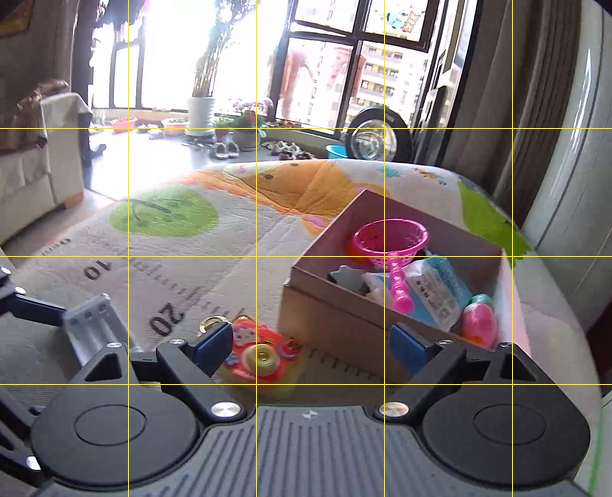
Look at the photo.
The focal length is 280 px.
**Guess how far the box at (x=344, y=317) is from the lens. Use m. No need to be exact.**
0.2

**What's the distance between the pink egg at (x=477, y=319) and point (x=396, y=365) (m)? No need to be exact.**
0.1

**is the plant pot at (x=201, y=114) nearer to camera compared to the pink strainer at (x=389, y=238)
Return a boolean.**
False

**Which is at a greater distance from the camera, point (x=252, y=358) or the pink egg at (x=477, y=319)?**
pink egg at (x=477, y=319)

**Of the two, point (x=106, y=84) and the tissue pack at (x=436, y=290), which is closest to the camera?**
tissue pack at (x=436, y=290)

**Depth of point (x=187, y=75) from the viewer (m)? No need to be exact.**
2.5

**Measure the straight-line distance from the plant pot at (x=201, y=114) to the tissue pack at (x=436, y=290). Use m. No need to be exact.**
2.8

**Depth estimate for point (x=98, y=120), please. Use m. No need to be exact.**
2.9

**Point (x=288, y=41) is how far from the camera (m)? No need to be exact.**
2.1

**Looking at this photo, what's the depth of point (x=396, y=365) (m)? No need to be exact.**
0.2

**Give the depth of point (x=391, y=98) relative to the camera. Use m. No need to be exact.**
2.2

